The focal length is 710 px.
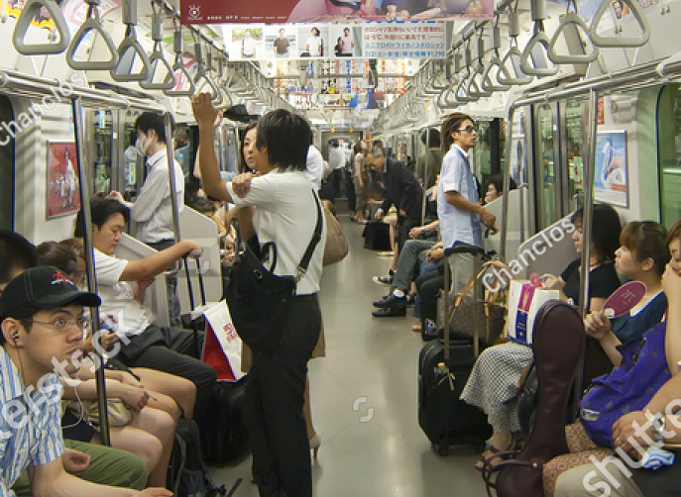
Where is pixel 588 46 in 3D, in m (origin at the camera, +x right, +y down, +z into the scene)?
(1.19, -0.97, 3.24)

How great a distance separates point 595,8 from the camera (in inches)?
249

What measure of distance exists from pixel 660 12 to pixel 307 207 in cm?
315

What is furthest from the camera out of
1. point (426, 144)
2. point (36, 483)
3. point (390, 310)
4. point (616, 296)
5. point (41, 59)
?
point (426, 144)

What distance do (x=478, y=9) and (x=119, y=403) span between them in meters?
3.54

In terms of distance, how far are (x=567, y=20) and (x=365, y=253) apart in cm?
1014

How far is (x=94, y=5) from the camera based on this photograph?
3.39 m

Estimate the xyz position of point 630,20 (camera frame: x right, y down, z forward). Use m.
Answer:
(2.38, -1.88, 5.52)

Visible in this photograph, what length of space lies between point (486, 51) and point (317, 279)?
11.0ft

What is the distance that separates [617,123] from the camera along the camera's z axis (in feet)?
17.3

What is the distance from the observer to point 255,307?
3.39 m

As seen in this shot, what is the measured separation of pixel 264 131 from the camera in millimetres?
3397

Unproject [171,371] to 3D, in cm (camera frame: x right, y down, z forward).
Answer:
(-98, 70, 429)

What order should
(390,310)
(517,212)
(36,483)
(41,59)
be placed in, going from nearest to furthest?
1. (36,483)
2. (41,59)
3. (517,212)
4. (390,310)

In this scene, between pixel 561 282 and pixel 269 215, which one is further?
pixel 561 282

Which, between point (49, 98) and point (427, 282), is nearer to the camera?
point (49, 98)

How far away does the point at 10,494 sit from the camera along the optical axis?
7.56 ft

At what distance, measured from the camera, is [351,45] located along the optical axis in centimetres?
907

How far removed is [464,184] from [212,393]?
2.74 m

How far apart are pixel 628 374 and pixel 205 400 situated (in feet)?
8.16

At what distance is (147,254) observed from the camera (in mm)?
4674

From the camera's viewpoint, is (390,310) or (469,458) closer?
(469,458)

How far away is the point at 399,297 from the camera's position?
27.3 ft
